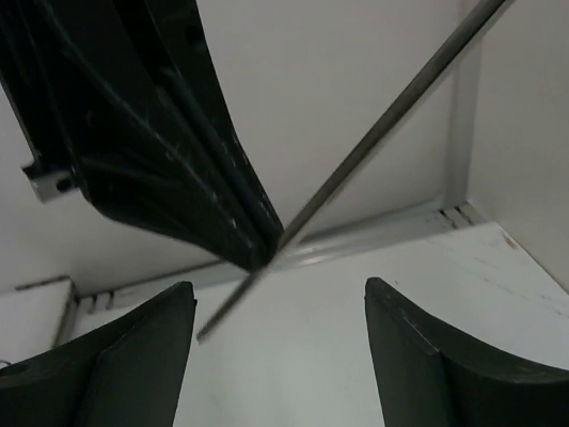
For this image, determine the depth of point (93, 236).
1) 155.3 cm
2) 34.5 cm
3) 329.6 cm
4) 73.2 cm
4
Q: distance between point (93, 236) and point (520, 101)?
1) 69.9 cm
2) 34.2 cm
1
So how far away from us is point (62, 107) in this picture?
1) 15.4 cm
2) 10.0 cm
1
